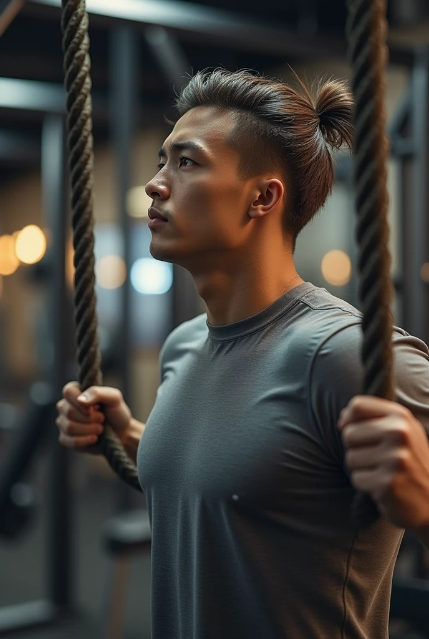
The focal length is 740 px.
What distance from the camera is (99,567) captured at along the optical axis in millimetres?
3871

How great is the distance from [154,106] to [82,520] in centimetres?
289

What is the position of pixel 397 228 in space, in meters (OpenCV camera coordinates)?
(0.88, -0.44, 3.58)

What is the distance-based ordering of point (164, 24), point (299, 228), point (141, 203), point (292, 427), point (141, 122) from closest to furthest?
point (292, 427) < point (299, 228) < point (164, 24) < point (141, 122) < point (141, 203)

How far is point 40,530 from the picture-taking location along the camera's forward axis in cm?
465

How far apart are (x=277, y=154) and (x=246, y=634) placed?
0.58 meters

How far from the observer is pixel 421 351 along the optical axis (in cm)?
83

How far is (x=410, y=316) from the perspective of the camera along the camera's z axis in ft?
9.20

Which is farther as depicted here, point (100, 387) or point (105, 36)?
point (105, 36)

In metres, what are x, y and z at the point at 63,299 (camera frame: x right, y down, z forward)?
(-0.63, -0.08, 3.08)

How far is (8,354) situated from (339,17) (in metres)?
4.79

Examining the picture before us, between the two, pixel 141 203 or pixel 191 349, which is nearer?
pixel 191 349

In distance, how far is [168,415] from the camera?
98 centimetres

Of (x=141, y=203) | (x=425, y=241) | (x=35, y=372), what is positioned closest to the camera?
(x=425, y=241)

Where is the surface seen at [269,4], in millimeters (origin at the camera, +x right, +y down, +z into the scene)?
(285, -1644, 3863)

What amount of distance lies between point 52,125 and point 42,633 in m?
2.07

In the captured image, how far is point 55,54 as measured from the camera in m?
4.28

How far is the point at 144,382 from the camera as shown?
5547 mm

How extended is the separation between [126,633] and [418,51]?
8.19 ft

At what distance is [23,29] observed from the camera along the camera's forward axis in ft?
12.8

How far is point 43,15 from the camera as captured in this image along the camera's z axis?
1.96 m

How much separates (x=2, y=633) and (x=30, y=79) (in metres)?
3.18

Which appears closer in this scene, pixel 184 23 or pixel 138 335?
pixel 184 23
